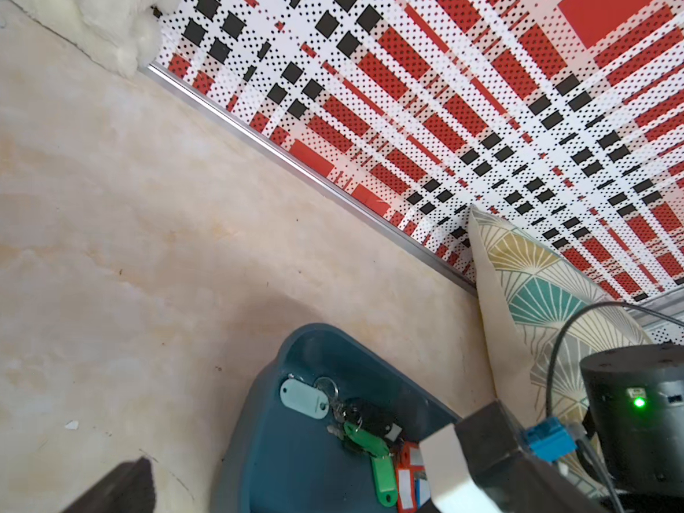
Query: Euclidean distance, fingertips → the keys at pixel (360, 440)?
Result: 27.4 cm
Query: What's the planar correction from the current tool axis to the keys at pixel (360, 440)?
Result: 2.8 cm to the right, 20.4 cm down
